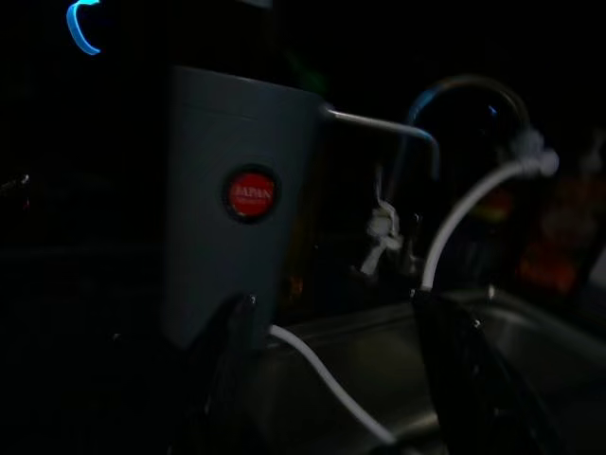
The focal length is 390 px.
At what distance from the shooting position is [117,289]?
40.5 centimetres

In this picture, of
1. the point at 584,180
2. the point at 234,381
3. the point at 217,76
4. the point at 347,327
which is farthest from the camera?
the point at 584,180

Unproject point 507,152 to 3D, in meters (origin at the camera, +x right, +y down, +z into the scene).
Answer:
(0.254, -0.097, 0.487)

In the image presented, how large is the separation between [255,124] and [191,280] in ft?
0.45

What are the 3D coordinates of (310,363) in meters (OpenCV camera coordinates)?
(0.003, 0.145, 0.410)

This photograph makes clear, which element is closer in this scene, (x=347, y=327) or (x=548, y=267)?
(x=347, y=327)

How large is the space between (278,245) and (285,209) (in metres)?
0.04

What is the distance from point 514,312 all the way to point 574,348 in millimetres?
94

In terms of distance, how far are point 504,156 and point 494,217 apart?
0.16 metres

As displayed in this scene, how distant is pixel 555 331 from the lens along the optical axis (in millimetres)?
567

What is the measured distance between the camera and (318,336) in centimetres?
44.3

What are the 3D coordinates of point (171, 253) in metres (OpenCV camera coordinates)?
(-0.113, 0.021, 0.320)

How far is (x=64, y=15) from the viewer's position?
0.33 metres

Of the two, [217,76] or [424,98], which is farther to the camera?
[424,98]

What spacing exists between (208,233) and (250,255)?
0.04m

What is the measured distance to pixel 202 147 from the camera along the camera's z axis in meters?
0.28

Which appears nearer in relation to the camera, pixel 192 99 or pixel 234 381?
pixel 234 381

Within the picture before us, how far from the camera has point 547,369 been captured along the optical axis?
0.53m

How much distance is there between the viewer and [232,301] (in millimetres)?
97

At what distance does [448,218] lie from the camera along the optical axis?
442 mm

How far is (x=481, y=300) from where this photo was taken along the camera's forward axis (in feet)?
2.10

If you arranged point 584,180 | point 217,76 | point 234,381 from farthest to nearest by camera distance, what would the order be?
point 584,180 > point 217,76 > point 234,381

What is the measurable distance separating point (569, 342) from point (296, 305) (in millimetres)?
403
